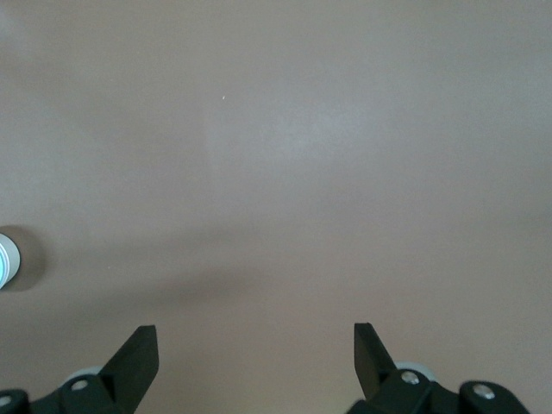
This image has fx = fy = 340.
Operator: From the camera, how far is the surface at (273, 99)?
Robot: approx. 0.603 m
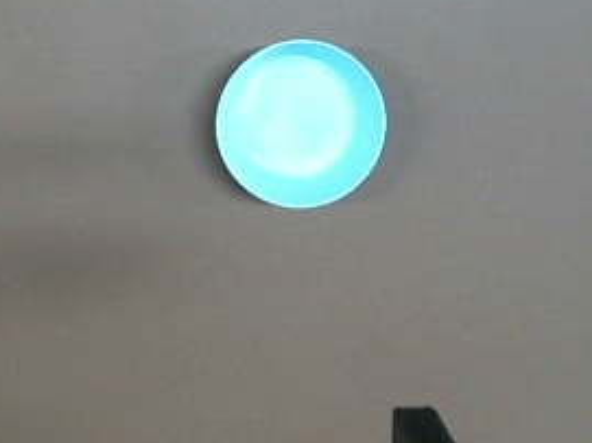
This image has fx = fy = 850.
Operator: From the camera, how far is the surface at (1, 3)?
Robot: approx. 0.592 m
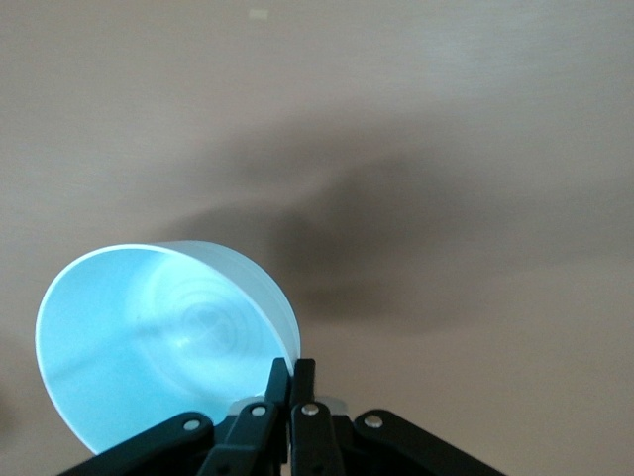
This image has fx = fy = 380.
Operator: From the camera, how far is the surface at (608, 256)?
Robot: approx. 0.221 m
